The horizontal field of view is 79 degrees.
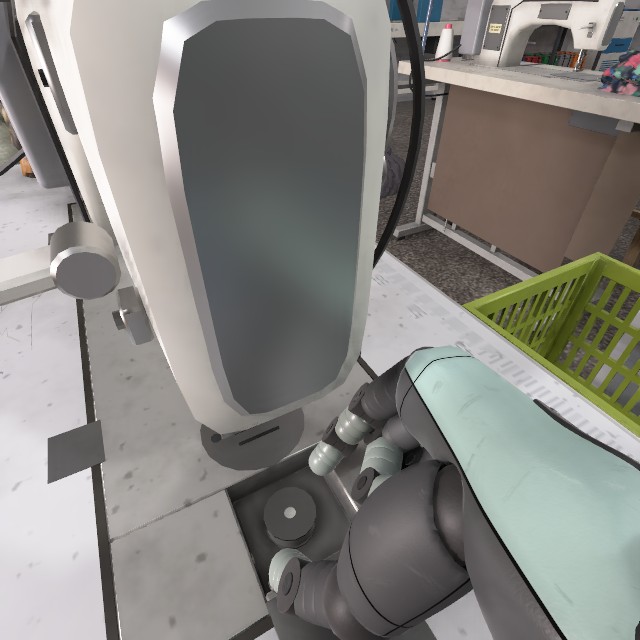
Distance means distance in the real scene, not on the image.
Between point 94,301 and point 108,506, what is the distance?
18.5 centimetres

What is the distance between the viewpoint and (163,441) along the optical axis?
0.217m

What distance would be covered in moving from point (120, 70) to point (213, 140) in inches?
0.66

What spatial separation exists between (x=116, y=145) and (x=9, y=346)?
0.281m

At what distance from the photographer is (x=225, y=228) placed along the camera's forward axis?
0.081 meters

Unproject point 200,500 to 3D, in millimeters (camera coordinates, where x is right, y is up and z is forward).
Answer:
(-59, -89, 192)

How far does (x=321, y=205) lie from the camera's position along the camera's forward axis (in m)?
0.089

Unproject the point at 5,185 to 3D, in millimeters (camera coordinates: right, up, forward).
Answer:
(-415, 178, 515)

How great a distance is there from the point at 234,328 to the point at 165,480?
14.2 centimetres

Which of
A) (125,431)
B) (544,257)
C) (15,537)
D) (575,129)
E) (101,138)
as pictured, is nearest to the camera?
(101,138)

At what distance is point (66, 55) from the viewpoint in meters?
0.075

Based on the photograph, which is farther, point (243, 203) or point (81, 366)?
point (81, 366)

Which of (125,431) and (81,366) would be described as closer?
(125,431)

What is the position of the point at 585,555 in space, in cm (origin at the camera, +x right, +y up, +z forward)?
(4.1, -3.6, 6.0)

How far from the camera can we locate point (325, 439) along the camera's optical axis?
18.7 centimetres

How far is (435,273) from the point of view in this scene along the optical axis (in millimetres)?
1760

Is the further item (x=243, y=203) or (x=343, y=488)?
(x=343, y=488)

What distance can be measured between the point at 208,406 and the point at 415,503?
0.208 ft

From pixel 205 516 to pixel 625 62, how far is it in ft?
4.634

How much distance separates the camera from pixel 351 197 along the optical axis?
92 mm

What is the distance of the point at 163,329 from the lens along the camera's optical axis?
0.317 ft

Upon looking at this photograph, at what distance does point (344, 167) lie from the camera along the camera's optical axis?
86mm

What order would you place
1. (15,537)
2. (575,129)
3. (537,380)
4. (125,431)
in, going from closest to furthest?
(15,537), (125,431), (537,380), (575,129)
